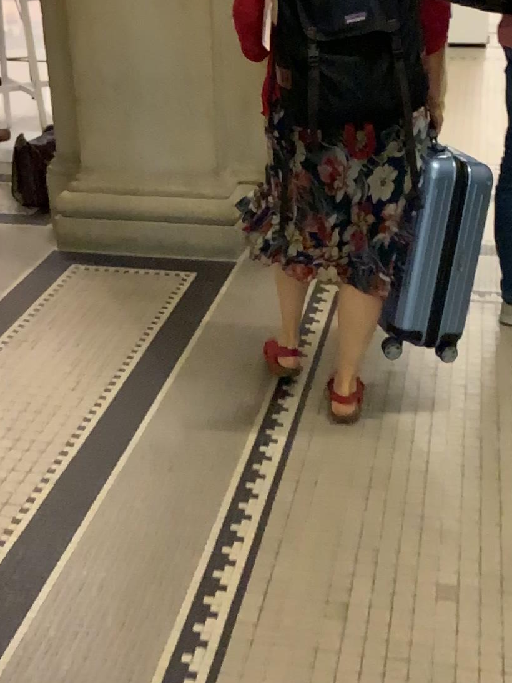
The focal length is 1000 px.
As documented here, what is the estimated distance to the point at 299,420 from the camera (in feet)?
8.96

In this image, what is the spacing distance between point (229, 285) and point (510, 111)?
117cm

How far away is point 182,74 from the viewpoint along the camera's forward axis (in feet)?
11.6

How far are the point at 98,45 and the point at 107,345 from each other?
3.74ft

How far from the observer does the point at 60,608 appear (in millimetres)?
2098

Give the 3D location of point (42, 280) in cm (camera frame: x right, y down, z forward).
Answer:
(-77, -22, 364)

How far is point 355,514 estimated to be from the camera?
2357 mm

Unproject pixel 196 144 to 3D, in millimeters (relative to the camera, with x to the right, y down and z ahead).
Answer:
(-219, -726, 3664)

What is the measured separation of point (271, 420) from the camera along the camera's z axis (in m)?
2.74

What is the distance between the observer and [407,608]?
2070 millimetres

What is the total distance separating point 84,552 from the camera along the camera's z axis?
2.26 meters

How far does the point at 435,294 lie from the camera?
98.7 inches

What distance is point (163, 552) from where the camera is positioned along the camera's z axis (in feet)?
7.40

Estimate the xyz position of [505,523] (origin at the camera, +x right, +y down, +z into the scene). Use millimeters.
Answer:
(571, 415, 2302)
